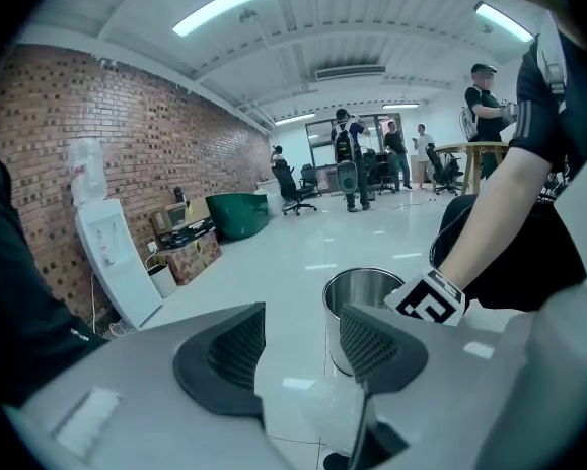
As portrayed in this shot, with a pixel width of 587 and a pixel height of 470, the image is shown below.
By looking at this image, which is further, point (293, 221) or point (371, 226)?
point (293, 221)

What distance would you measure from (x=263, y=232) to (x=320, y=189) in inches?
136.67

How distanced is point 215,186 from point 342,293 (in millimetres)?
2492

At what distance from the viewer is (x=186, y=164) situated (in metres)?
1.70

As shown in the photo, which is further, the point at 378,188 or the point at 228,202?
the point at 378,188

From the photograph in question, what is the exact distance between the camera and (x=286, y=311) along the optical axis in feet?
2.53

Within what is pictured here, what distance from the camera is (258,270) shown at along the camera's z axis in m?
1.25

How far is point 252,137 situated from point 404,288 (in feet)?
15.22

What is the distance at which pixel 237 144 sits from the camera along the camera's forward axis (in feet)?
9.81

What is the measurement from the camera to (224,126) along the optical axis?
8.277ft

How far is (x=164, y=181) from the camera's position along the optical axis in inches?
55.39

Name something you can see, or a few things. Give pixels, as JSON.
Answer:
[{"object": "clear trash bag", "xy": [325, 412]}]

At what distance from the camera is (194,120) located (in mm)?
1765

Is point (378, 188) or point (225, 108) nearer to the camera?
point (225, 108)

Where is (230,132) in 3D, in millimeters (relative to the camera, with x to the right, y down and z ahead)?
(-1330, -2126, 2713)

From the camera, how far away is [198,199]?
150.4 cm

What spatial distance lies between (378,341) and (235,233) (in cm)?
221.2

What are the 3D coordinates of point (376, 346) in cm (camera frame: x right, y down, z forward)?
(4.0, 5.6, 6.0)
